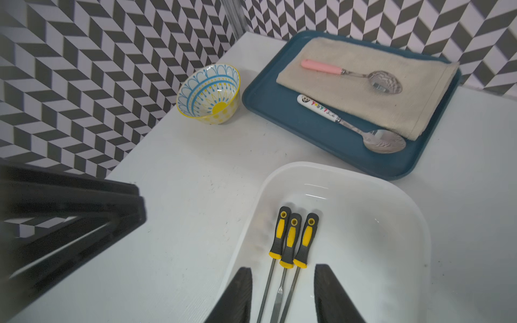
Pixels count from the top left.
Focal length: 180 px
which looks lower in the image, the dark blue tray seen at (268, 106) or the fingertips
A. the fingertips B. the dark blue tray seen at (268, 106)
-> A. the fingertips
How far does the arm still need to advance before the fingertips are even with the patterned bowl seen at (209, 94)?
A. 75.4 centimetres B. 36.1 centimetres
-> B. 36.1 centimetres
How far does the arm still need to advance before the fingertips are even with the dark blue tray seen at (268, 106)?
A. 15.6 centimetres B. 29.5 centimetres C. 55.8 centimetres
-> B. 29.5 centimetres
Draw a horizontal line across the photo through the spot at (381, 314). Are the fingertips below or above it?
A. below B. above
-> B. above
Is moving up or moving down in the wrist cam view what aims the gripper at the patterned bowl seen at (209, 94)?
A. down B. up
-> B. up
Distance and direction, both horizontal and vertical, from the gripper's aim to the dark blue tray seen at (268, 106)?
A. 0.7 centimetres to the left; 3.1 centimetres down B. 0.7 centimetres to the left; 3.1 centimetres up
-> B. 0.7 centimetres to the left; 3.1 centimetres up
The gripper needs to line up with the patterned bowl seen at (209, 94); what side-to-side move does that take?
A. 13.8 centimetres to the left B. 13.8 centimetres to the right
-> A. 13.8 centimetres to the left
